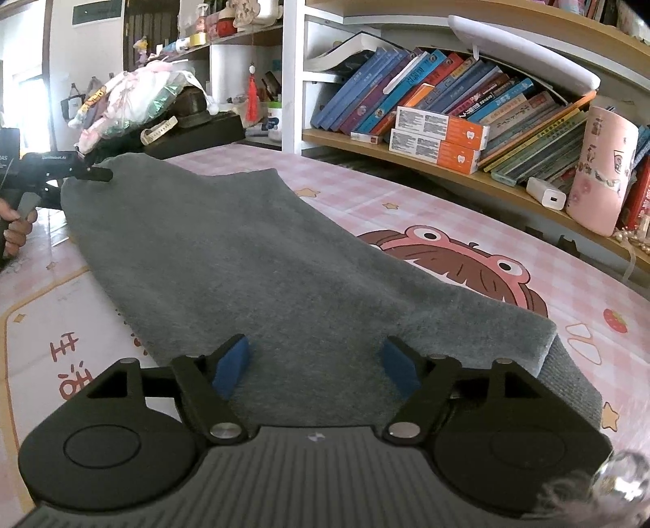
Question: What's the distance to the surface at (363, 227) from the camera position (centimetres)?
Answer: The camera is 30.9 centimetres from the surface at (363, 227).

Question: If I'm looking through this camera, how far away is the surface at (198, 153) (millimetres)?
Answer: Approximately 595 millimetres.

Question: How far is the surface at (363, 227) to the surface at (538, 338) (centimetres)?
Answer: About 22.2 centimetres, straight-line.

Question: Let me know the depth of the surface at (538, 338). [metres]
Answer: Around 0.105 metres.

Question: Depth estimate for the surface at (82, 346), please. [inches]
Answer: 6.1 inches from the camera.

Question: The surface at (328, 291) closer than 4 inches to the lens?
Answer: No.

